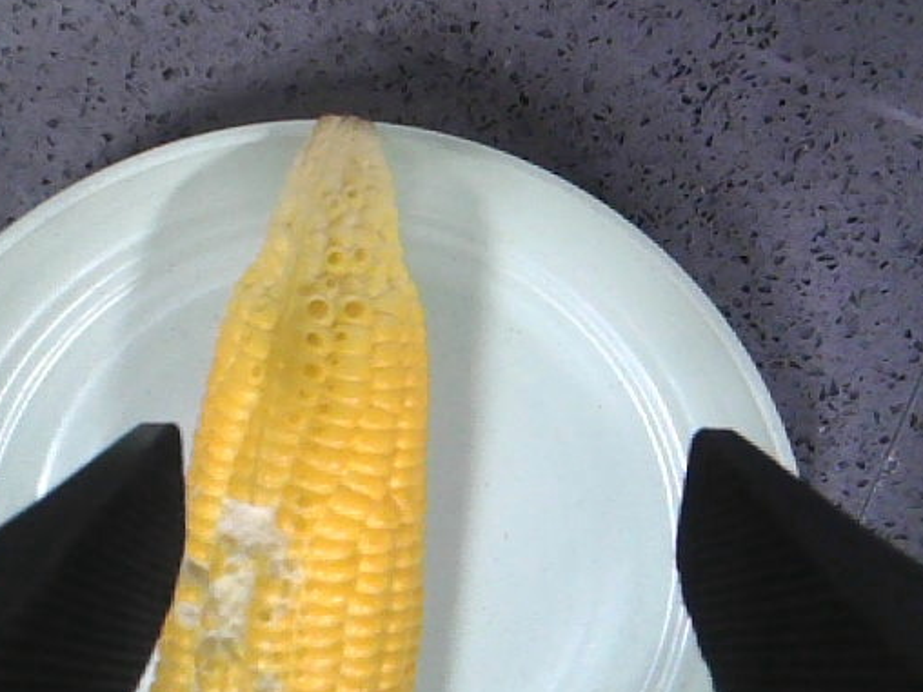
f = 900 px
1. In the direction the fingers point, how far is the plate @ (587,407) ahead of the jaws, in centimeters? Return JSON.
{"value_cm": 6.4}
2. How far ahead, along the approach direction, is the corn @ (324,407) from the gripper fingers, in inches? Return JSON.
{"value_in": 1.0}
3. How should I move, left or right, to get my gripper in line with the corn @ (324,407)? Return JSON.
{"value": "left"}
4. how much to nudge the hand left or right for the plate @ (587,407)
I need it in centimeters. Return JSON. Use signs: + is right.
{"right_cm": 3.1}
